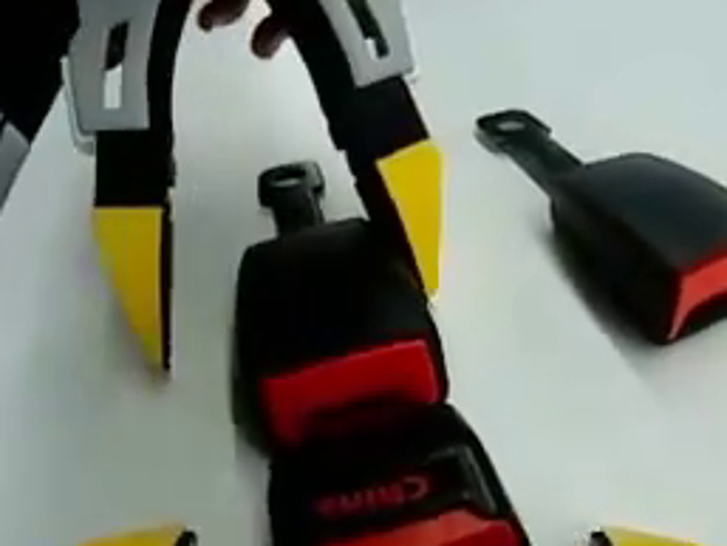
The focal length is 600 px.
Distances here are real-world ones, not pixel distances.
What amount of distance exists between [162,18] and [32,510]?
0.154 meters

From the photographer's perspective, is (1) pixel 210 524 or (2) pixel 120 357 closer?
(1) pixel 210 524

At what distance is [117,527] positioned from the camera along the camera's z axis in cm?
14.4

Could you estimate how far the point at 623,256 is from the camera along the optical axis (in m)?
0.167

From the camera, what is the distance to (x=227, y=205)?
26.3cm

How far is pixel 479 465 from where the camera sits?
118 millimetres

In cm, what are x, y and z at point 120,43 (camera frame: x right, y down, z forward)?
(-7.3, -6.9, 16.1)

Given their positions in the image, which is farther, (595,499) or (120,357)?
(120,357)

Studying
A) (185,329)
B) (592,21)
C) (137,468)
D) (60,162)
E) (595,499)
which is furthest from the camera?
(592,21)

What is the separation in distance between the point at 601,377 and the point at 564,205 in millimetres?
63

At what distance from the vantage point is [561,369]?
16.5 centimetres

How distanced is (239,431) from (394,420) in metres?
0.054

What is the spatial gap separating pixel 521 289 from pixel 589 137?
11.4cm

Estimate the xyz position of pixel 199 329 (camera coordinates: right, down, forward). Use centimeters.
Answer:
(-5.7, 1.9, 20.2)

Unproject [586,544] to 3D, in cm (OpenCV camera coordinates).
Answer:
(5.2, 6.3, 12.3)

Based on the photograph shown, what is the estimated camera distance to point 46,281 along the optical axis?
0.794 feet

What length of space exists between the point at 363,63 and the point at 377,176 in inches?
1.40

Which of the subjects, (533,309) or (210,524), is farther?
(533,309)

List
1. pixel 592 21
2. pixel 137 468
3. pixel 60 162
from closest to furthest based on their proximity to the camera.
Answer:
pixel 137 468 < pixel 60 162 < pixel 592 21

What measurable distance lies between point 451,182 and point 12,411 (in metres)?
0.195

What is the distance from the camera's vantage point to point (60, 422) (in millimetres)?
177

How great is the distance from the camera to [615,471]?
137 millimetres

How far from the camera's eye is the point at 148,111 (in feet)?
0.534
